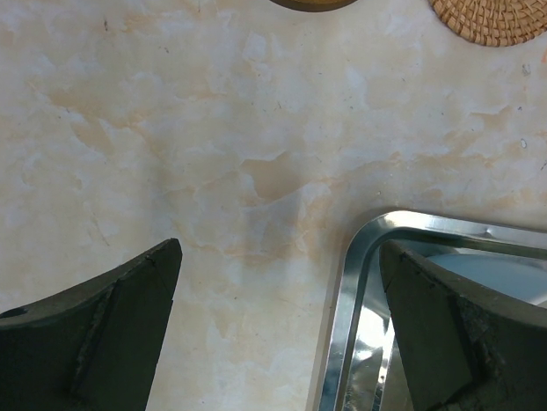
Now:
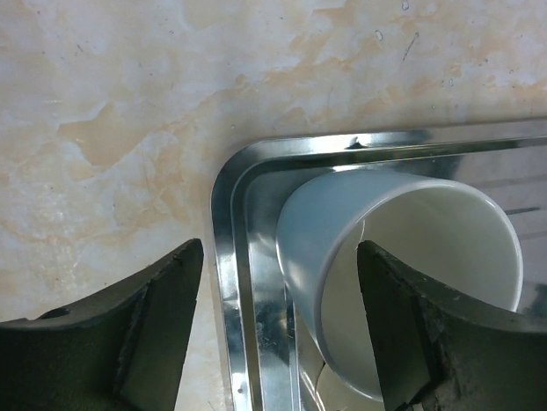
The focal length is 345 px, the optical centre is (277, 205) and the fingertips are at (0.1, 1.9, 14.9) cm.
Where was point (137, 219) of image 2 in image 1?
[278, 250]
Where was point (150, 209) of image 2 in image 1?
[292, 244]
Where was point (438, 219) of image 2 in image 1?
out of view
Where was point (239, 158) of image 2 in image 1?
[379, 221]
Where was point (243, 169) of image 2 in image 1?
[380, 230]
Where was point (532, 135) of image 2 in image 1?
out of view
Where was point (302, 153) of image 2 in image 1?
[433, 229]
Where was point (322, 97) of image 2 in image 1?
[460, 185]
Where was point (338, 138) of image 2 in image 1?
[467, 224]
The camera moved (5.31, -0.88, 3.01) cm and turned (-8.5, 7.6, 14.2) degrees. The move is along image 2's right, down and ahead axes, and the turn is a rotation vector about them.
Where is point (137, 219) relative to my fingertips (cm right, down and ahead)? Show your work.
Match in image 1: (278, 250)
Lens distortion: small
Without the rotation = (278, 250) rotated by (8.5, -7.6, -14.2) degrees = (237, 203)
Disparity in x = 237 - 137 = 100 px
Pixels from centre = 237 - 277 = -40 px
Depth = (focal length × move right - pixels from centre × move ahead) / disparity = (345 × 5.31 - (-40) × 3.01) / 100 = (1831.95 - (-120.4)) / 100 = 1952.35 / 100 = 19.5 cm
Right of the camera = (x - centre x) × depth / focal length = (137 - 277) × 19.5 / 345 = -7.9 cm
Down from the camera = (y - centre y) × depth / focal length = (219 - 205) × 19.5 / 345 = 0.8 cm
From the fingertips = (right, down, depth) - fingertips = (-7.9, 0.8, 19.5) - (0.1, 1.9, 14.9) = (-8.0, -1.1, 4.6) cm
If I closed now, would that point be between the fingertips? no
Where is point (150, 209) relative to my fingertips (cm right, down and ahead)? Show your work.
Match in image 1: (292, 244)
Lens distortion: small
Without the rotation = (292, 244) rotated by (8.5, -7.6, -14.2) degrees = (249, 194)
Disparity in x = 249 - 150 = 99 px
Pixels from centre = 249 - 277 = -28 px
Depth = (focal length × move right - pixels from centre × move ahead) / disparity = (345 × 5.31 - (-28) × 3.01) / 99 = (1831.95 - (-84.28)) / 99 = 1916.23 / 99 = 19.4 cm
Right of the camera = (x - centre x) × depth / focal length = (150 - 277) × 19.4 / 345 = -7.1 cm
Down from the camera = (y - centre y) × depth / focal length = (209 - 205) × 19.4 / 345 = 0.2 cm
From the fingertips = (right, down, depth) - fingertips = (-7.1, 0.2, 19.4) - (0.1, 1.9, 14.9) = (-7.2, -1.7, 4.5) cm
If I closed now, would that point be between the fingertips? no
